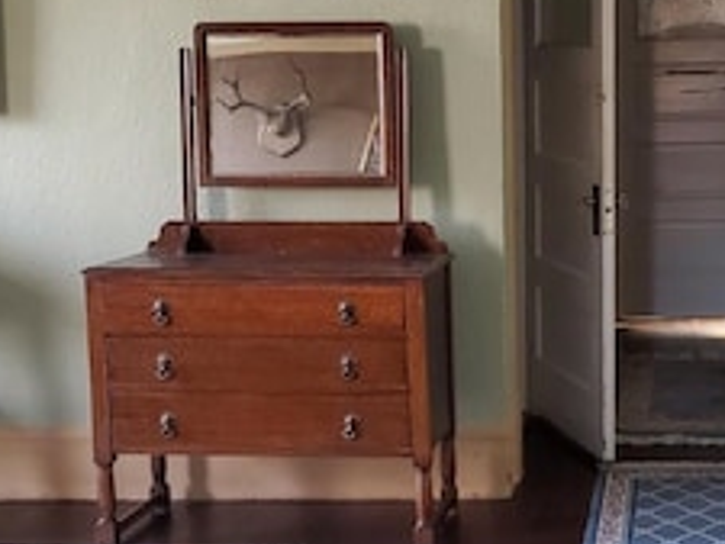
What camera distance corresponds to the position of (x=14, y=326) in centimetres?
452

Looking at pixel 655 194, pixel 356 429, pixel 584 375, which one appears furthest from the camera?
pixel 655 194

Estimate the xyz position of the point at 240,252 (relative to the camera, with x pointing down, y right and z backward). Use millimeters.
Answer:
(-56, -349, -4238)

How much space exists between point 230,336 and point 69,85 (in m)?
1.01

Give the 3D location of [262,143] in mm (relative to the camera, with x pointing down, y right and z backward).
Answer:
(-375, -281, -4197)

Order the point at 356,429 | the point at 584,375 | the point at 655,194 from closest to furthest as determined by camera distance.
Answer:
the point at 356,429 → the point at 584,375 → the point at 655,194

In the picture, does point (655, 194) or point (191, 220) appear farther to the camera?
point (655, 194)

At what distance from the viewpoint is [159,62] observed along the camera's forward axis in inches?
168

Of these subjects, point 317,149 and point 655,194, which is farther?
point 655,194

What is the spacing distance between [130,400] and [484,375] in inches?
40.7

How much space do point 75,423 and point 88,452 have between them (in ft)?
0.33

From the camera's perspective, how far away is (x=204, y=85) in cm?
419

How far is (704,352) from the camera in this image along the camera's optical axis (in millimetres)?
6141

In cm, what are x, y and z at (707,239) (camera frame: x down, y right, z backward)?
(-16, 167, -669)

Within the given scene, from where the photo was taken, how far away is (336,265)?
3882mm

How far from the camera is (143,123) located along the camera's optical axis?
14.2 feet

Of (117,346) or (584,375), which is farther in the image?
(584,375)

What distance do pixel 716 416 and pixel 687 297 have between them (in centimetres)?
185

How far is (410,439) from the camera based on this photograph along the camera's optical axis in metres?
3.79

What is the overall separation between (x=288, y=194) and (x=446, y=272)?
53 centimetres

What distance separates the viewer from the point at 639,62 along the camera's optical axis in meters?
6.62

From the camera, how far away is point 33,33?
4.36 meters

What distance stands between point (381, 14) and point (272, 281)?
0.89 m
